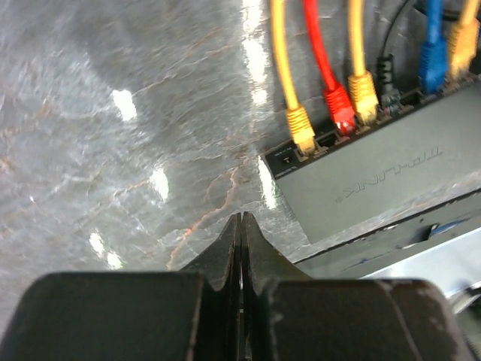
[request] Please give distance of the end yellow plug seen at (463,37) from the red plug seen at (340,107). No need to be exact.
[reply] Around 7 cm.
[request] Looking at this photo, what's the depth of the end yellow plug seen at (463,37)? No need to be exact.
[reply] Around 16 cm.
